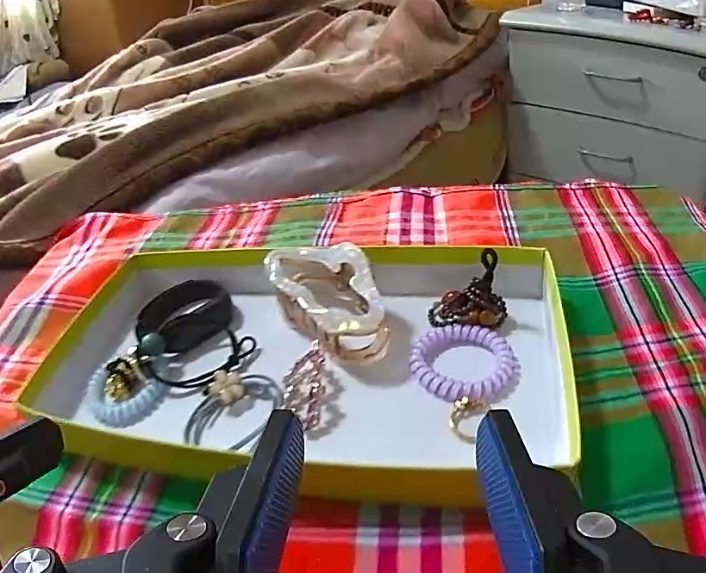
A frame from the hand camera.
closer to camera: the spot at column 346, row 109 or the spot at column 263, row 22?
spot at column 346, row 109
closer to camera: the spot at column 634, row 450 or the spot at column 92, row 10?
spot at column 634, row 450
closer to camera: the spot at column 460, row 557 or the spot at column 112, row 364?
spot at column 460, row 557
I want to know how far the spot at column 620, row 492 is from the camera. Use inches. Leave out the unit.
7.6
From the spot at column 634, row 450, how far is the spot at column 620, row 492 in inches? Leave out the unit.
1.0
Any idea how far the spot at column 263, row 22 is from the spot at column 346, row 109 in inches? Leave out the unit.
32.5
